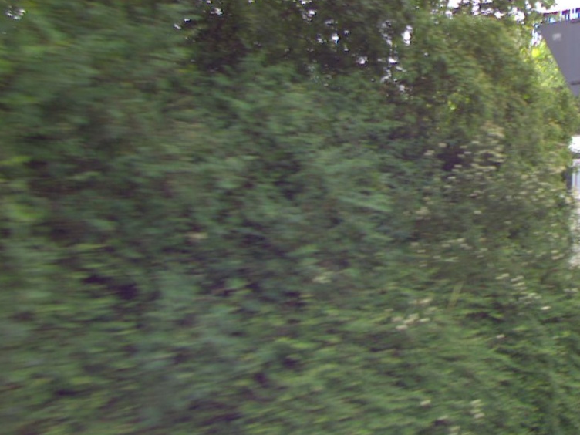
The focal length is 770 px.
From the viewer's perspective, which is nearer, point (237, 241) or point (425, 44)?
point (237, 241)

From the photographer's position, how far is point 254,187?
174 inches

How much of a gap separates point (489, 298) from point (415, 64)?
115 inches

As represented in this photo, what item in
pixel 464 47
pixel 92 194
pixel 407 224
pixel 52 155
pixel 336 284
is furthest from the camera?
pixel 464 47

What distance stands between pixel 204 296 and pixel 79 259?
0.71m

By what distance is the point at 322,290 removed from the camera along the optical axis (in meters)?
4.16

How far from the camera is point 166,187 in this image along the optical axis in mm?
3587

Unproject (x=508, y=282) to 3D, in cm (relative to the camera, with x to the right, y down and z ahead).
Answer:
(133, 38, 453)

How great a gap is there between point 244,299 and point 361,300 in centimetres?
71

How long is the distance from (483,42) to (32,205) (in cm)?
524

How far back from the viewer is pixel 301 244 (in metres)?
3.90

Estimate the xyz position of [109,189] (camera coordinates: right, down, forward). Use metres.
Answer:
(-0.88, -0.13, 3.87)

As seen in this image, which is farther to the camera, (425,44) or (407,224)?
(425,44)

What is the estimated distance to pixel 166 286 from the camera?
3.41 meters

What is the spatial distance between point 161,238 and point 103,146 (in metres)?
0.55

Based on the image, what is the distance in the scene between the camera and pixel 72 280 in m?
3.41

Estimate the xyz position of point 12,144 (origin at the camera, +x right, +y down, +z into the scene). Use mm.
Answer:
(-1266, -325, 3674)

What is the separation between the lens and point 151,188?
3.94 meters

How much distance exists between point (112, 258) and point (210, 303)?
2.81ft

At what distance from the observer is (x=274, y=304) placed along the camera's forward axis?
4.37m

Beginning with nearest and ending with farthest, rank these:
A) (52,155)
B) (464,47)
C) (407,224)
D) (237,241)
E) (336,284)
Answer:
(52,155)
(336,284)
(237,241)
(407,224)
(464,47)

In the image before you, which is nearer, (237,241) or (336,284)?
(336,284)

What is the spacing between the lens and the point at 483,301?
4.55 m
